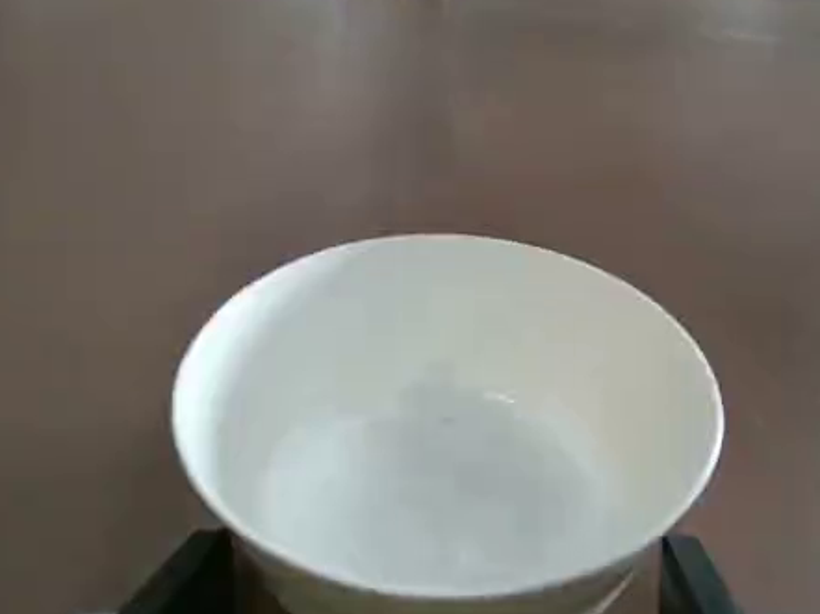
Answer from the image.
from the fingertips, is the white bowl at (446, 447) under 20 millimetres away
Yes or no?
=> No.
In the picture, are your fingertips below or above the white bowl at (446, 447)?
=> Below.
